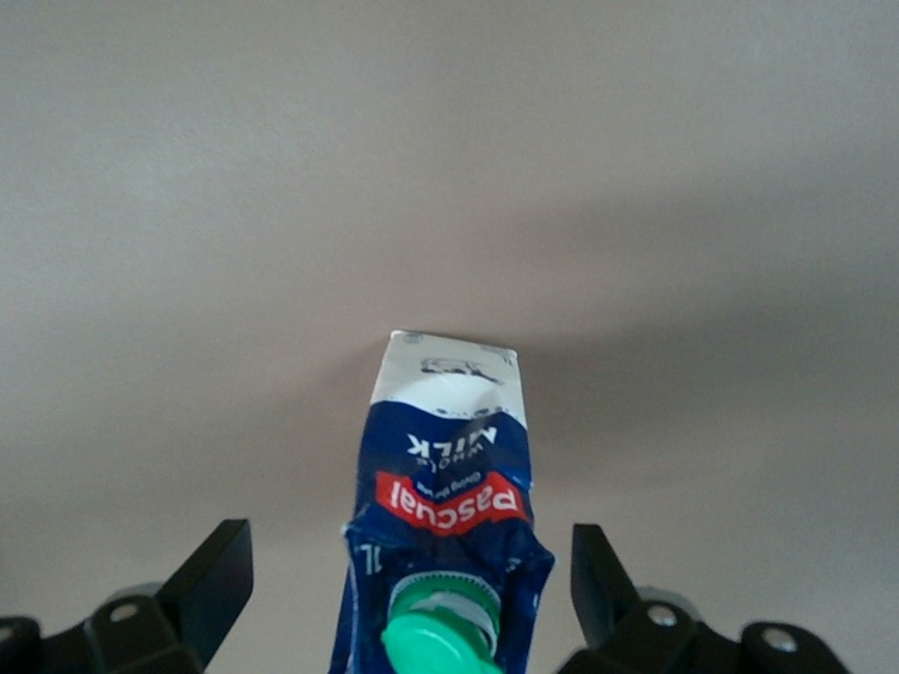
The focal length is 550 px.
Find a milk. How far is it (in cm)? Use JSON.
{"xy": [450, 450], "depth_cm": 19.7}
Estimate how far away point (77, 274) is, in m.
0.315
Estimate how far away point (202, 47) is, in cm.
27.8
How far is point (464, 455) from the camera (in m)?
0.191
